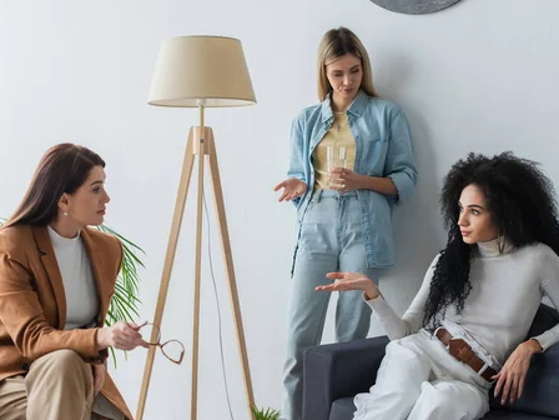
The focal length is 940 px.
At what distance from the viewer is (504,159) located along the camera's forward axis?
9.82 feet

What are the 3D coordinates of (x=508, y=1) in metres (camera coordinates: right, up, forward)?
(0.81, 0.74, 3.32)

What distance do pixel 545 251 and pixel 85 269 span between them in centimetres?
143

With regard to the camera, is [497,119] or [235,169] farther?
[235,169]

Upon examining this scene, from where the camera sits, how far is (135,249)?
4.39 metres

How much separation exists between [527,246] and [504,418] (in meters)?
0.54

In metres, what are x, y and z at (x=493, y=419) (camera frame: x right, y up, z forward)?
(0.63, -0.62, 2.76)

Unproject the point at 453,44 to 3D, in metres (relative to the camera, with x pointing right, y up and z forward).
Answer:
(0.64, 0.61, 3.47)

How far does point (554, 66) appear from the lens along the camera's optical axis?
3220 mm

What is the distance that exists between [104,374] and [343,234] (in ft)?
3.58

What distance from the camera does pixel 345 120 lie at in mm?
3568

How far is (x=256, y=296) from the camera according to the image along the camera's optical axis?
13.4ft

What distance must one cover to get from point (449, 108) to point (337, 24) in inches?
24.3

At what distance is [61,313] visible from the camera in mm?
2757

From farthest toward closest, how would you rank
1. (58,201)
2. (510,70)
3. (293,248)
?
(293,248)
(510,70)
(58,201)

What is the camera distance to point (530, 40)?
3.27 m

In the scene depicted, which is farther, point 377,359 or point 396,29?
point 396,29

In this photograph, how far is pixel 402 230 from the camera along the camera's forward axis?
12.0 ft

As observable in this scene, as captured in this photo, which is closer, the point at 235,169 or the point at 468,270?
the point at 468,270

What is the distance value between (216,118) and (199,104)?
0.51m

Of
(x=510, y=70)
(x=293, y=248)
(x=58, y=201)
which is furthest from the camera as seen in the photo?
(x=293, y=248)

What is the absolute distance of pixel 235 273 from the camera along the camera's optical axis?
412 centimetres

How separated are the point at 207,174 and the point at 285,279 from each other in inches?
23.0
